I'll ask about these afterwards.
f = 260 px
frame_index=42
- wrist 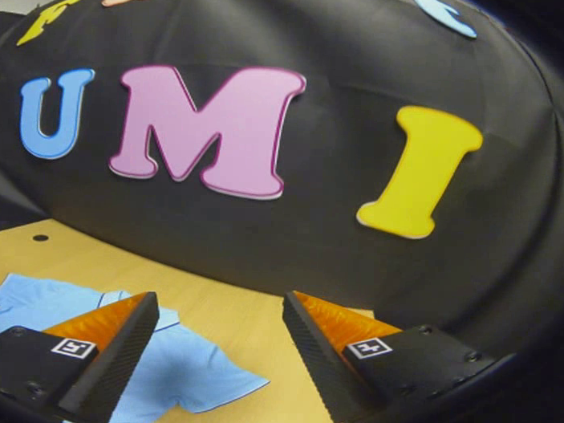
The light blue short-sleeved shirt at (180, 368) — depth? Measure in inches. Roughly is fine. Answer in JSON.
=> {"answer_in": 13}
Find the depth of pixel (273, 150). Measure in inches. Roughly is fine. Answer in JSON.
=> {"answer_in": 18}
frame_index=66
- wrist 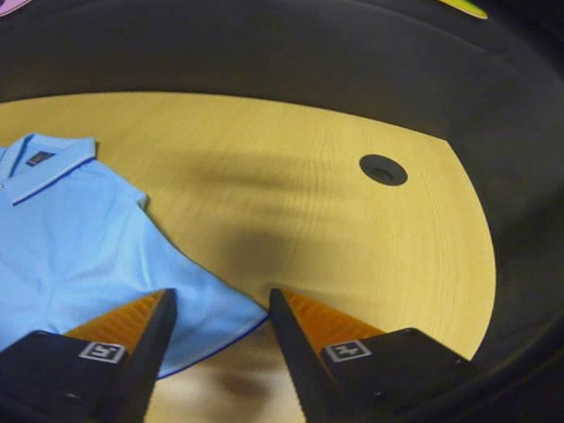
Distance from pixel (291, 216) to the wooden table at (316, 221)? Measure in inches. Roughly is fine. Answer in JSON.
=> {"answer_in": 1}
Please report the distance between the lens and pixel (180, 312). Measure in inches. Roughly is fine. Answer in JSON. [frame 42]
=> {"answer_in": 20}
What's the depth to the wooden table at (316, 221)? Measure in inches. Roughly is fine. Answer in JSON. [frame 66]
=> {"answer_in": 9}
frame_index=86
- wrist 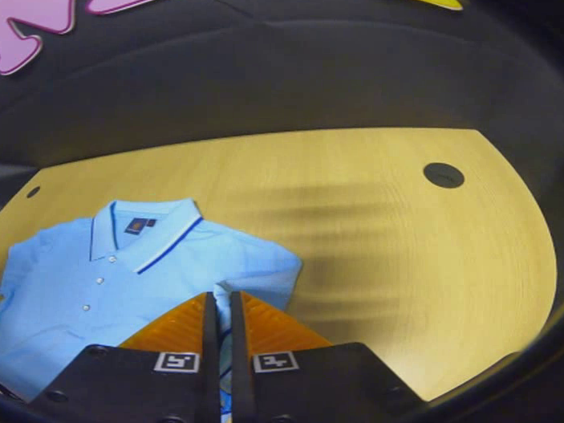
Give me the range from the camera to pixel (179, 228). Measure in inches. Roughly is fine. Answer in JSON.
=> {"answer_in": 11}
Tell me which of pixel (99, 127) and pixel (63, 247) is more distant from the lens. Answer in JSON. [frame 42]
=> {"answer": "pixel (63, 247)"}
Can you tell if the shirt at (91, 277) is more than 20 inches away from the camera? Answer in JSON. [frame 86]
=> {"answer": false}
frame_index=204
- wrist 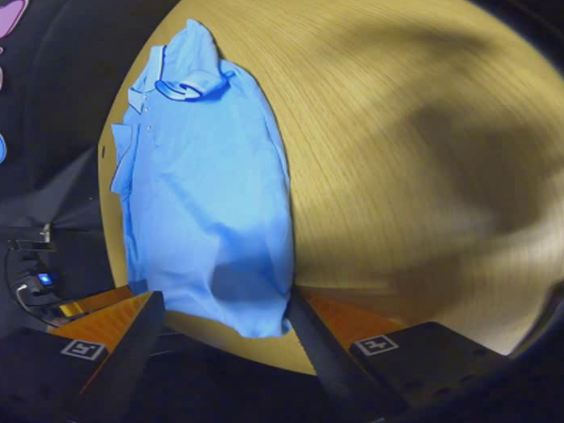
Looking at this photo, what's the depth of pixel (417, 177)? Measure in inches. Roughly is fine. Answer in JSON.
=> {"answer_in": 5}
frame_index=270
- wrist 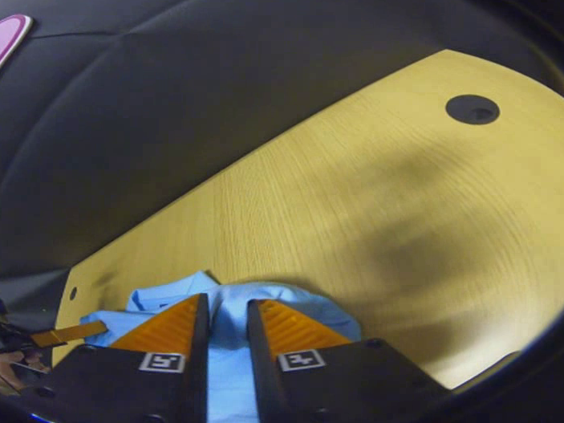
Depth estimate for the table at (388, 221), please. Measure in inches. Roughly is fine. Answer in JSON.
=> {"answer_in": 8}
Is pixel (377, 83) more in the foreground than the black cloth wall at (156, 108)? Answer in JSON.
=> {"answer": false}
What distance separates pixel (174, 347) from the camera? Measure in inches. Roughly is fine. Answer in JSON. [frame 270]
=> {"answer_in": 3}
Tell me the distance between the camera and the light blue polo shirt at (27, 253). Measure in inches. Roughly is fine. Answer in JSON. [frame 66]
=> {"answer_in": 5}
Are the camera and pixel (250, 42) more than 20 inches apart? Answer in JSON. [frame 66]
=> {"answer": false}
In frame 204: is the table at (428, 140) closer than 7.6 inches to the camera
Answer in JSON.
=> {"answer": true}
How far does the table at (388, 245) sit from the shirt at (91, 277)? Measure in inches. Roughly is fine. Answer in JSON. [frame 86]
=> {"answer_in": 14}
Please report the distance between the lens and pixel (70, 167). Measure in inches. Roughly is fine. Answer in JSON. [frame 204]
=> {"answer_in": 25}
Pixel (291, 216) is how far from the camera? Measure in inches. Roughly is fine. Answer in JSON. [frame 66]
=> {"answer_in": 9}
